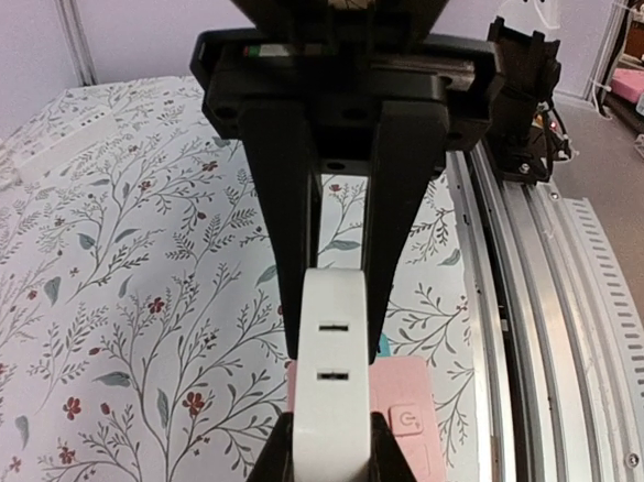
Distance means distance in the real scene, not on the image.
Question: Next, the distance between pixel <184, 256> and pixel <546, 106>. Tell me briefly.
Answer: About 510 mm, straight-line.

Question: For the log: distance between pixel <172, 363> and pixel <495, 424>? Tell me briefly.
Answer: roughly 225 mm

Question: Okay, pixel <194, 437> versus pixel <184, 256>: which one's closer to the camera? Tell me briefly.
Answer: Going with pixel <194, 437>.

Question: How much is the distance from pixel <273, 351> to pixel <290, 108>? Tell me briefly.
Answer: Around 189 mm.

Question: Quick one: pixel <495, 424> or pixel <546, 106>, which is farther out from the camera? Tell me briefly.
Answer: Pixel <546, 106>, I'd say.

